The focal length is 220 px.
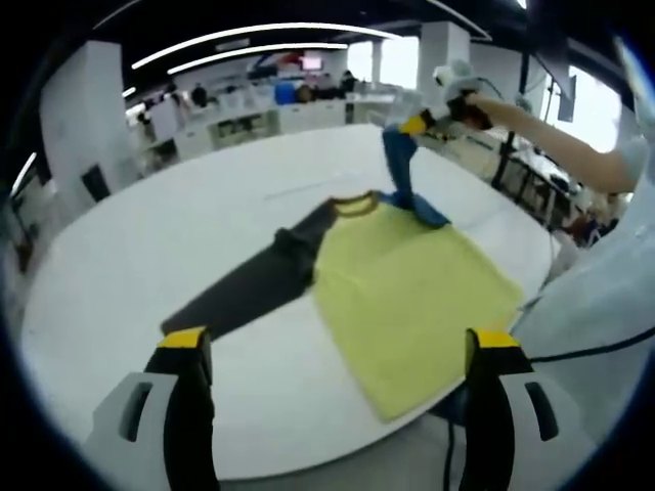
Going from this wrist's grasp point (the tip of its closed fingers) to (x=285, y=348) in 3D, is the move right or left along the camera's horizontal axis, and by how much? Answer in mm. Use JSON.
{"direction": "left", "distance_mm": 69}

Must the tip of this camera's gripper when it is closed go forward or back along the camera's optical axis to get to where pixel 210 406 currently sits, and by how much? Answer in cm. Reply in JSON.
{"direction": "back", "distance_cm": 6.7}

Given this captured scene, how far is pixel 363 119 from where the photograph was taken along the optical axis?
341.6cm

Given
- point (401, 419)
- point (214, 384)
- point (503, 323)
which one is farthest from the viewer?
point (503, 323)

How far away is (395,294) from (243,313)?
0.25 m

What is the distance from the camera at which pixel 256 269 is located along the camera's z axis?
37.6 centimetres

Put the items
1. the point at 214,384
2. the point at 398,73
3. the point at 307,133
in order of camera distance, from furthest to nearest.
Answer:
the point at 398,73
the point at 307,133
the point at 214,384

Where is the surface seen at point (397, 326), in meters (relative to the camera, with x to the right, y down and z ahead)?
(0.091, 0.129, 0.295)

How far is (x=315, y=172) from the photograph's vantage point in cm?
66.8

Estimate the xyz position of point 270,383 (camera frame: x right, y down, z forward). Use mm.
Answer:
(-87, 189, 232)

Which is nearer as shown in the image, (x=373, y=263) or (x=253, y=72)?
(x=373, y=263)

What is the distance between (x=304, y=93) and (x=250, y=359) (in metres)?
2.57

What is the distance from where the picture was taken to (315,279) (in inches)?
13.90

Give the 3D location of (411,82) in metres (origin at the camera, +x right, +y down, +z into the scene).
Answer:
(1.699, -3.537, 3.732)

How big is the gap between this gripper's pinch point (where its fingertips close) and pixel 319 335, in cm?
18.7

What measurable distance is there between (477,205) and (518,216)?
0.557 ft

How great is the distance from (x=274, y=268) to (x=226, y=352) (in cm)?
17.3

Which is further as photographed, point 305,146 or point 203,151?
point 203,151

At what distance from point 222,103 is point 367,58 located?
4574mm

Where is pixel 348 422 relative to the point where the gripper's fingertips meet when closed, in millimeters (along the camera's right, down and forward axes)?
(17, 173, 70)

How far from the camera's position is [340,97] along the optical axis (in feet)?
7.45

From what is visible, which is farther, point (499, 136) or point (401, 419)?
point (499, 136)

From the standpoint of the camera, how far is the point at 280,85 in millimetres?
1948

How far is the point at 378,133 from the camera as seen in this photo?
103.3cm

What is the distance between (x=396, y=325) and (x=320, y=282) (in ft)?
0.46

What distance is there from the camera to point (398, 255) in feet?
1.32

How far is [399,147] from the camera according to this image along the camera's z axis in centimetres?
35.4
